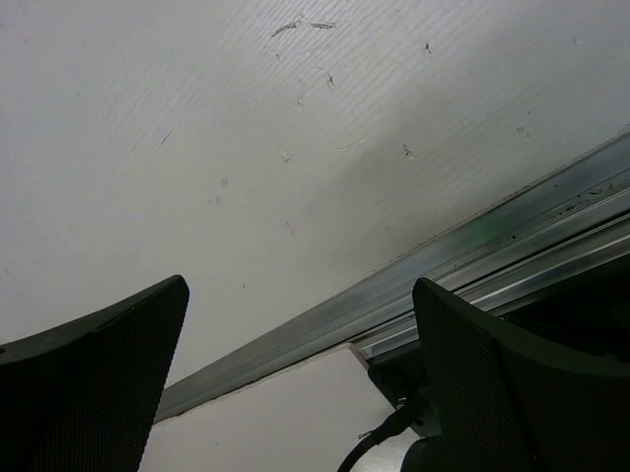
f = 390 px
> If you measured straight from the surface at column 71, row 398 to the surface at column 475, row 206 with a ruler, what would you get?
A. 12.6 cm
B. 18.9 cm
B
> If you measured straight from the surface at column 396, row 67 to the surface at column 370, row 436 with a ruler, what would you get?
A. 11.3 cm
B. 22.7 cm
B
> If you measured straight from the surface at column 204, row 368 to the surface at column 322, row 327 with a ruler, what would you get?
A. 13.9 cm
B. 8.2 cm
A
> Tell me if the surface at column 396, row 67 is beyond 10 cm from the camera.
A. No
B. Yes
B
